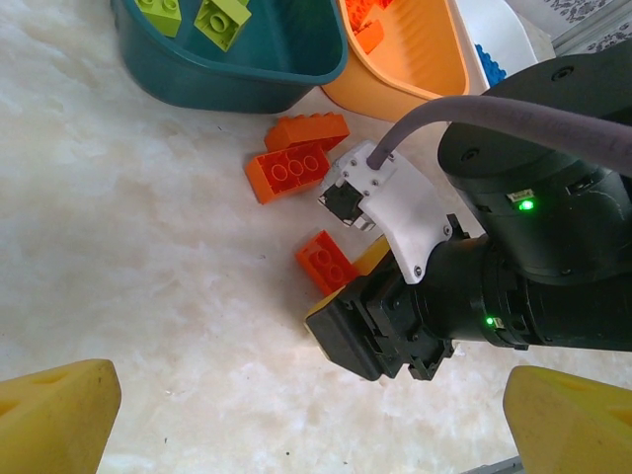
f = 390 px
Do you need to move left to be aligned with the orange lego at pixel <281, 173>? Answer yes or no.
yes
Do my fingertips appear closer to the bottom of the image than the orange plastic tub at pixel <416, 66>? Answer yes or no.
yes
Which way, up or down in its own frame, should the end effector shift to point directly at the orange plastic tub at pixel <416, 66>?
up
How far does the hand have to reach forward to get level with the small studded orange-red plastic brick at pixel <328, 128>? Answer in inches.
9.8 in
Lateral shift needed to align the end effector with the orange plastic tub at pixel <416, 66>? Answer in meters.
right by 0.118 m
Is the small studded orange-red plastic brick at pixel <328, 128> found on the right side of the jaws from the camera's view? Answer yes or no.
yes
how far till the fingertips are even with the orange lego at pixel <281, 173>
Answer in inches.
8.4 in
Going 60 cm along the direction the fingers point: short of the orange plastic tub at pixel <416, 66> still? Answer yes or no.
no
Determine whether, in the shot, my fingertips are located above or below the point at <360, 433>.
above
